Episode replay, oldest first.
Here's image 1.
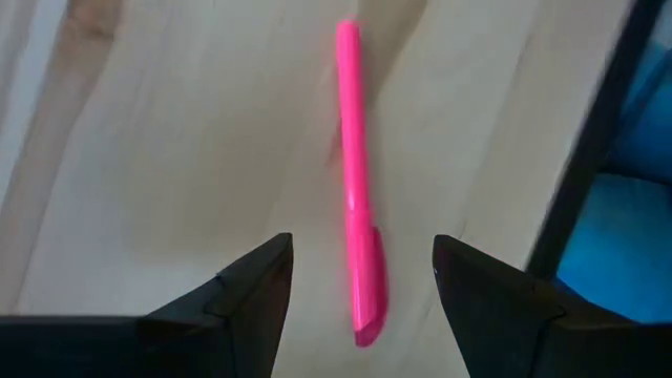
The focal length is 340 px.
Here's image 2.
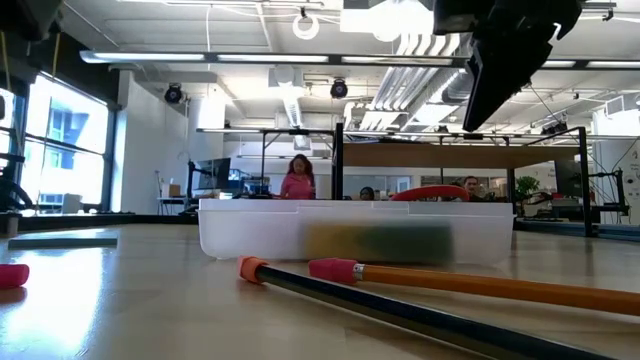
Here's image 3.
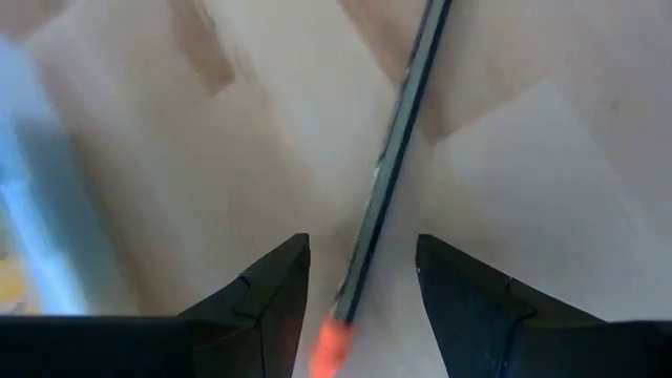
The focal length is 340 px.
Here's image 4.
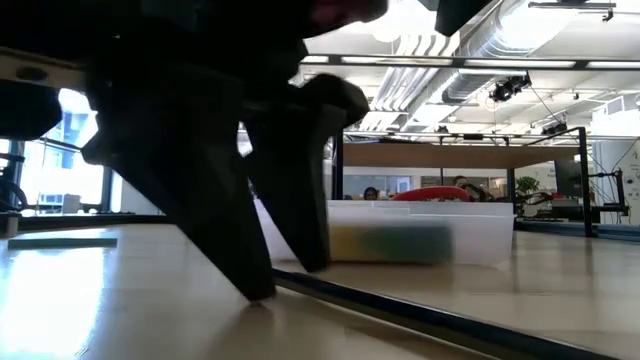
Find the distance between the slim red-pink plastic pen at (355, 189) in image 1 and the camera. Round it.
14 cm
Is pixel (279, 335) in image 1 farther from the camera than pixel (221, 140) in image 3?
no
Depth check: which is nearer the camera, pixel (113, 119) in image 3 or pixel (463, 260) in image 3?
pixel (463, 260) in image 3
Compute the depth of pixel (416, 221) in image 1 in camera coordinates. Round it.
16 cm
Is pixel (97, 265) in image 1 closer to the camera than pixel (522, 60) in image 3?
no
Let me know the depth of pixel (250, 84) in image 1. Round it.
13 cm
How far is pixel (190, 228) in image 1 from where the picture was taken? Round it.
13 cm
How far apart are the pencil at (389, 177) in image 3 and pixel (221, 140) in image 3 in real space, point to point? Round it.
6 cm
